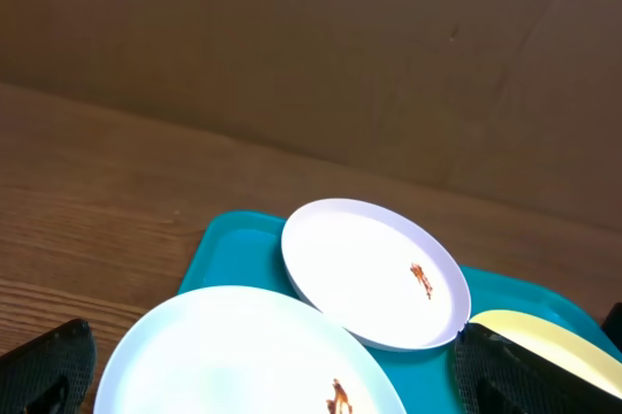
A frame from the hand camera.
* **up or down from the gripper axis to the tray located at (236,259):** down
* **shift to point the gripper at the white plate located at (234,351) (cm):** 2.9 left and 13.1 down
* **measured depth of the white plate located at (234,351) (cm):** 25.9
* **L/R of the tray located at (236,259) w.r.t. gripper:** left
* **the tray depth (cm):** 35.2
